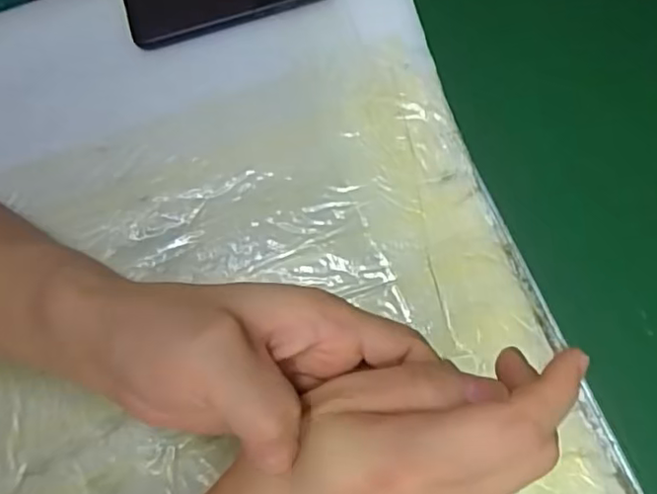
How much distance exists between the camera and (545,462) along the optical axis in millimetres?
218

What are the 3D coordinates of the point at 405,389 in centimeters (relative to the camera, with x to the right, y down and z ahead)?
(2.8, 5.0, 21.8)

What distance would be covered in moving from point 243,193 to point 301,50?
0.123 meters

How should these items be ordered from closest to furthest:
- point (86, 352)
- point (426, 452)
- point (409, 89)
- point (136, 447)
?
point (426, 452)
point (86, 352)
point (136, 447)
point (409, 89)

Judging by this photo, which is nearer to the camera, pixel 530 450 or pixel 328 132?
pixel 530 450

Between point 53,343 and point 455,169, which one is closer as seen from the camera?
point 53,343

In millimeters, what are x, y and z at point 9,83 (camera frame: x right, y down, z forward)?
(-242, -125, 484)

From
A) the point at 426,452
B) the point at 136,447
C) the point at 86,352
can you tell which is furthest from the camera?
the point at 136,447

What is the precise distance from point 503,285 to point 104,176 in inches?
11.40

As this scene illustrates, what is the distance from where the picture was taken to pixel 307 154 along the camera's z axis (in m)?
0.441

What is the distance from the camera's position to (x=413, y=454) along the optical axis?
0.201 meters

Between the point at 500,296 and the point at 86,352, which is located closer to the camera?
the point at 86,352

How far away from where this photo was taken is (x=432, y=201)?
0.418 m

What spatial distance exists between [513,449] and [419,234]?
220mm

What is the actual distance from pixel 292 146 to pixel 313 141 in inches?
0.61

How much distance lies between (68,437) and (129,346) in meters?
0.216

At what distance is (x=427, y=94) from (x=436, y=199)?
8.0 cm

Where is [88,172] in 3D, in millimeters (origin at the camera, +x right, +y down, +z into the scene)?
(-171, -54, 454)

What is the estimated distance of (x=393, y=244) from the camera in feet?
1.357

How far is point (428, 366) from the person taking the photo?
22.6cm

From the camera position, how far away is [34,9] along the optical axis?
0.505 m

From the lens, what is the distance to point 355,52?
0.461 meters

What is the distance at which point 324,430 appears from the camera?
0.727ft
